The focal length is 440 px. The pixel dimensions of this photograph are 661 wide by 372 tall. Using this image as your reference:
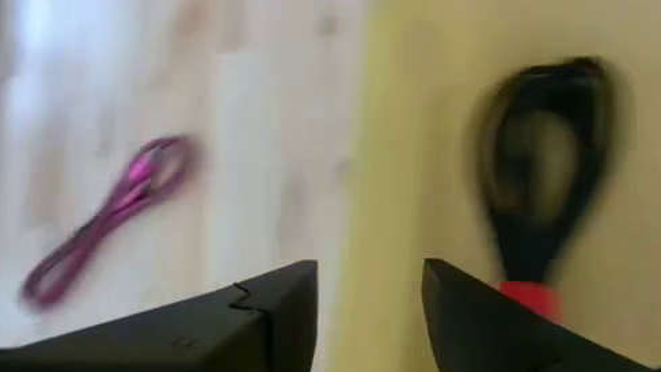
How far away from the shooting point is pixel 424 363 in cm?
18.0

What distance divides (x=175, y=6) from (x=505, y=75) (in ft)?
0.664

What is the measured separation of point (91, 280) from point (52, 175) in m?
0.083

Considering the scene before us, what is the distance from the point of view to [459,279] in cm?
9.1

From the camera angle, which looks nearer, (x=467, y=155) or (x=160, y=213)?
(x=467, y=155)

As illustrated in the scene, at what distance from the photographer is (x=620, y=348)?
154 millimetres

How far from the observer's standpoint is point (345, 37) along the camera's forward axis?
22.3 centimetres

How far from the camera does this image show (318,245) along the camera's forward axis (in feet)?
0.685

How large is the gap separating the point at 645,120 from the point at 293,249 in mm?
155

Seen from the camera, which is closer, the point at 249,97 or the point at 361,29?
the point at 361,29

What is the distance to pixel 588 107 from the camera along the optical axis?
17.1cm

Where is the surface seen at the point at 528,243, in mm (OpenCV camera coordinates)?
(73, 21, 160)

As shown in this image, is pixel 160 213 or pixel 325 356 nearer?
pixel 325 356

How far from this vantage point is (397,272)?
0.192 m

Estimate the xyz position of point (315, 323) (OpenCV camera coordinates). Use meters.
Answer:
(-0.003, 0.030, 0.094)

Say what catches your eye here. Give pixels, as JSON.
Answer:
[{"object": "maroon cable", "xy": [107, 220]}, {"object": "black-and-red USB-C cable", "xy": [547, 159]}]

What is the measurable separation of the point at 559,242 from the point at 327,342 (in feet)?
0.350

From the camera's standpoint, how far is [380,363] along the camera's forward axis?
0.614 feet
